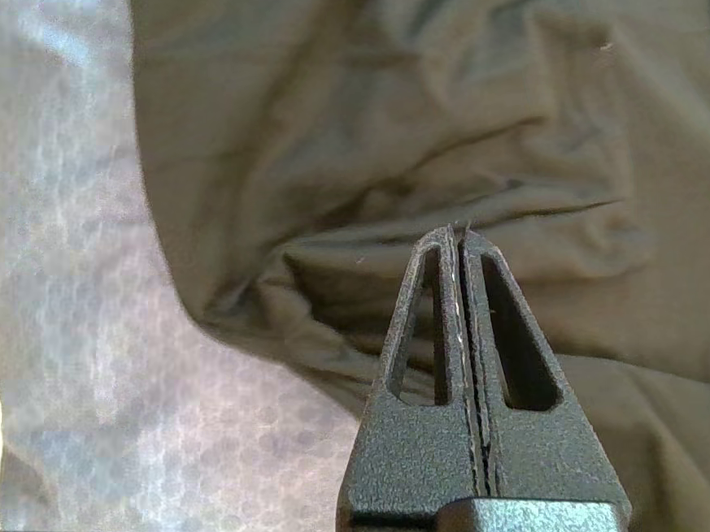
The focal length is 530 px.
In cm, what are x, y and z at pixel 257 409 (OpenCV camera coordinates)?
(-3.4, 5.1, 19.2)

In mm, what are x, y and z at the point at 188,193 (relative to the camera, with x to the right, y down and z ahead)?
(-55, -24, 182)

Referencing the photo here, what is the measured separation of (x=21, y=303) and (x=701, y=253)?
0.935 ft

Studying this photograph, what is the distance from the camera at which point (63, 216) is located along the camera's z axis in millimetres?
195

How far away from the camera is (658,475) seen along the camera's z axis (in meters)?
0.199

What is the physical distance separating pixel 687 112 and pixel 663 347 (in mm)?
111

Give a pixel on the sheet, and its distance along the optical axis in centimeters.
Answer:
(66, 289), 19.6 centimeters

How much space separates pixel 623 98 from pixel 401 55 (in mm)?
110

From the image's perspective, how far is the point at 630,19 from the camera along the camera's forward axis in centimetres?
23.1

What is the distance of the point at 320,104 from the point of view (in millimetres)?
192

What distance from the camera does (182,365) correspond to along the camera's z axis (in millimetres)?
192

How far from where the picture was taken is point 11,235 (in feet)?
0.650

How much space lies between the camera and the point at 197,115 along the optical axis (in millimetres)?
183

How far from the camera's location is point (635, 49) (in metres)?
0.227

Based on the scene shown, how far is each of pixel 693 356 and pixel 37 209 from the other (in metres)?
0.276

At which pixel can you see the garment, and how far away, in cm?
(376,126), 18.9 cm
